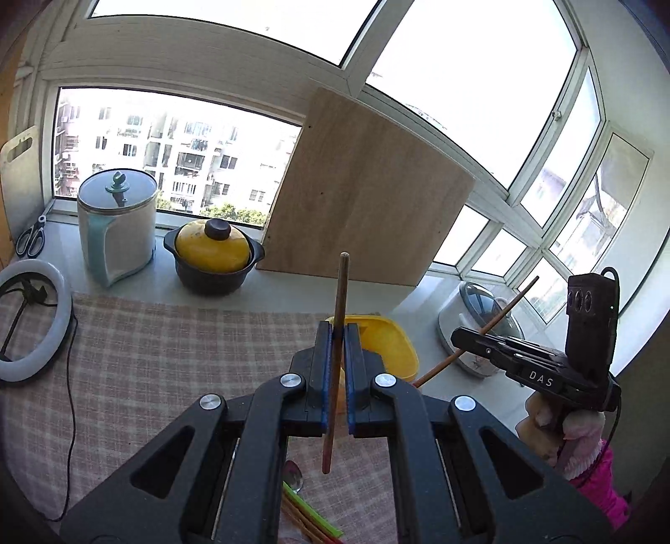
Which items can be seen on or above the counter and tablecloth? Pot, wooden board, scissors, chopsticks, spoon, yellow container, kettle-like appliance, gripper
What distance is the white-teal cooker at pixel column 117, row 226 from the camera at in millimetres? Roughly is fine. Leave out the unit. 291
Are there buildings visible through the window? Yes, there are
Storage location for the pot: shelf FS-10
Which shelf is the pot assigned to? FS-10
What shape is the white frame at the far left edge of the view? A round ring
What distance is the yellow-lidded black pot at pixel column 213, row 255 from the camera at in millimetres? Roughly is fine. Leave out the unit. 410
